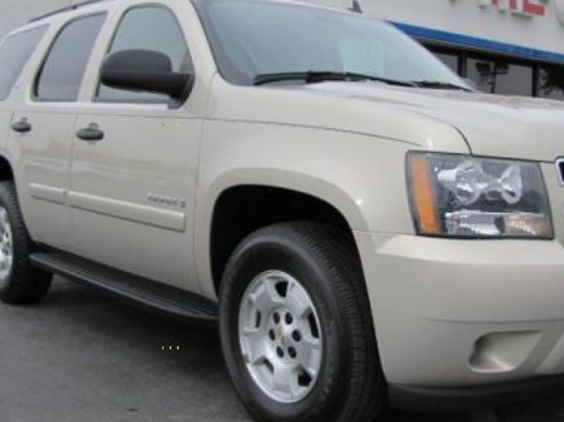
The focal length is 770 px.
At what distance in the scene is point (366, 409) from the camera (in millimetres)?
2831

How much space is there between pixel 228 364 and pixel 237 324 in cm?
19

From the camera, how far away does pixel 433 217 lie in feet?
8.33

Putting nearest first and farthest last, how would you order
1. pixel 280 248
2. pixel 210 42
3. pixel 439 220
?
1. pixel 439 220
2. pixel 280 248
3. pixel 210 42

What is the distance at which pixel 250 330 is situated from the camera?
3.24 m

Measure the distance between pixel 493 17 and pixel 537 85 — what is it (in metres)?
2.76

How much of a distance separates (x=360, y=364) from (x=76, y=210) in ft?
7.19

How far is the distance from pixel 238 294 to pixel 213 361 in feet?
3.41

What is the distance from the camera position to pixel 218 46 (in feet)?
11.7

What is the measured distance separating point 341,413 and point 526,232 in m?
0.94

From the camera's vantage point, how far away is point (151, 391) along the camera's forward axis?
374 centimetres

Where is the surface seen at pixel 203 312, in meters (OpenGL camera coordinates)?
(-0.35, -0.46, -3.53)

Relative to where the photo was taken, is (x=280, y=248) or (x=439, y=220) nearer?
(x=439, y=220)

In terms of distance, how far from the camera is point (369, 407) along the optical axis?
112 inches

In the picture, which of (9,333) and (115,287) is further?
(9,333)

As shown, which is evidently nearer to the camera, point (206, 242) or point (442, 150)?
point (442, 150)

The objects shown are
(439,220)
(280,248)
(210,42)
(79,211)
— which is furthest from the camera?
(79,211)

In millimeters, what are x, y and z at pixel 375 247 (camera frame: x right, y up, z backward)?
(319, -124, -2620)

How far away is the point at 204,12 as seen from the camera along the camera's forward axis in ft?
12.3

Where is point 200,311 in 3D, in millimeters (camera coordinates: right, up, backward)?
(-366, -451, -3549)

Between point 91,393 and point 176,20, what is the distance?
1.83 meters

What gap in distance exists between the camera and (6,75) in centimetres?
548

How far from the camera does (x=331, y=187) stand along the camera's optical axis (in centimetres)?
277
